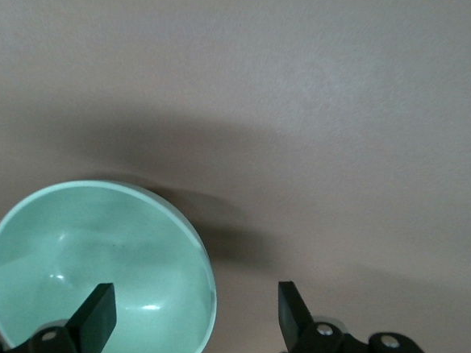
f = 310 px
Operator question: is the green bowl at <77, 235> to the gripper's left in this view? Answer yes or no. Yes
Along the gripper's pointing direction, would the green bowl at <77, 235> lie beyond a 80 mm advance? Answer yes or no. No
